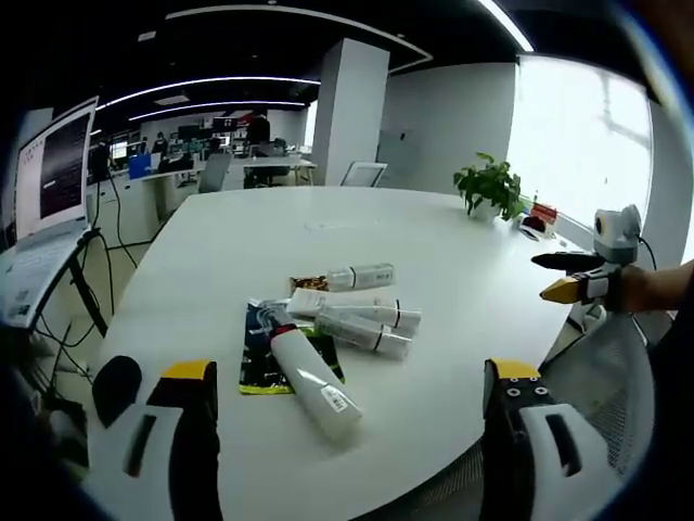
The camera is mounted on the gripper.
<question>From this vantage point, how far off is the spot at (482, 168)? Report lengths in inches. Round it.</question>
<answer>91 in</answer>
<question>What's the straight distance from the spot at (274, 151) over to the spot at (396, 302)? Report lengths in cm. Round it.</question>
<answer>381 cm</answer>
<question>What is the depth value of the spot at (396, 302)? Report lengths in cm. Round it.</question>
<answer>33 cm</answer>
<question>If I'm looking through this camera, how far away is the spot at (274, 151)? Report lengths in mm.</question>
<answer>3366 mm</answer>
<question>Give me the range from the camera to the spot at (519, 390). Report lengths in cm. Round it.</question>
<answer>6 cm</answer>
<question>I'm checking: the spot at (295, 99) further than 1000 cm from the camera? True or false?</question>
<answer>False</answer>
